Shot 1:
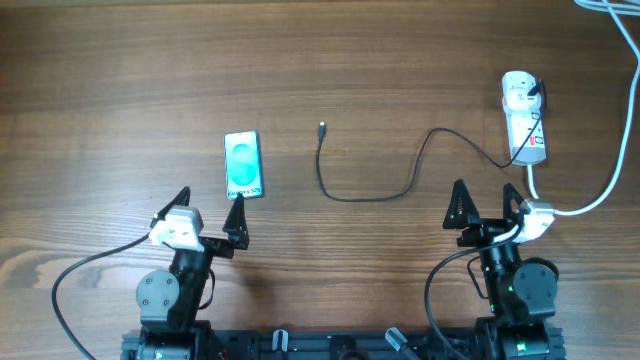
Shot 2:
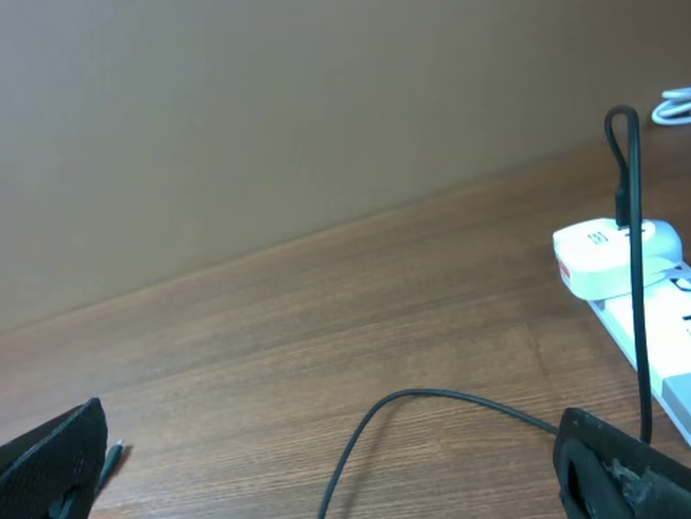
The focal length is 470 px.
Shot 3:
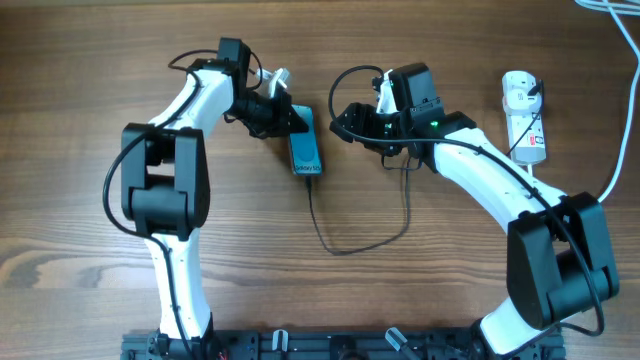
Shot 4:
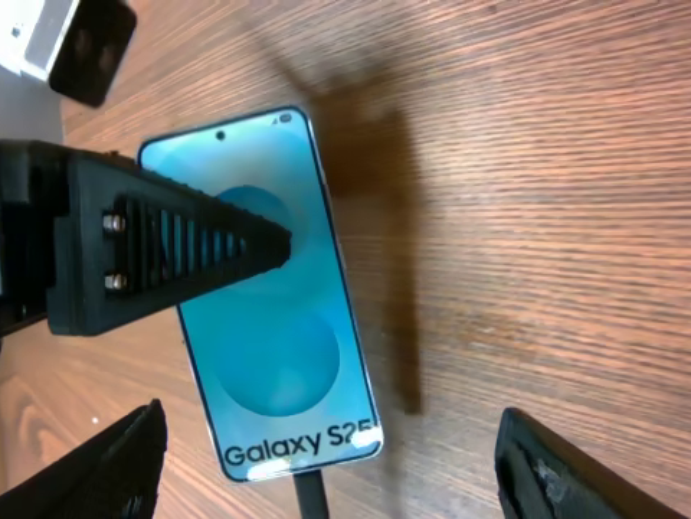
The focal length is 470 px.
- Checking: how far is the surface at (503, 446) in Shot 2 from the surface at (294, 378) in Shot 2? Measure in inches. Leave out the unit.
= 7
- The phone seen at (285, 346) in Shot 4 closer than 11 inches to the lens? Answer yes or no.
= yes
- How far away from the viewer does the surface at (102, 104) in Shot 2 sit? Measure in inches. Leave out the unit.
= 22
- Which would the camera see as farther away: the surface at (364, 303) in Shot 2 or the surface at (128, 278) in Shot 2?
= surface at (128, 278) in Shot 2
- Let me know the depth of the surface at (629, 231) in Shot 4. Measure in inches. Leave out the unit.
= 6
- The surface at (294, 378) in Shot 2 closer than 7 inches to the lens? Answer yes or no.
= no
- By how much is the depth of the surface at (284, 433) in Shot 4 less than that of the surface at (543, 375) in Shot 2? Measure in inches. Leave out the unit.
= 5
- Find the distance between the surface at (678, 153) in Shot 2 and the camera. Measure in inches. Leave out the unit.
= 19
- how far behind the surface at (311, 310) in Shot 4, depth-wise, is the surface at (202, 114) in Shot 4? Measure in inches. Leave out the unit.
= 4
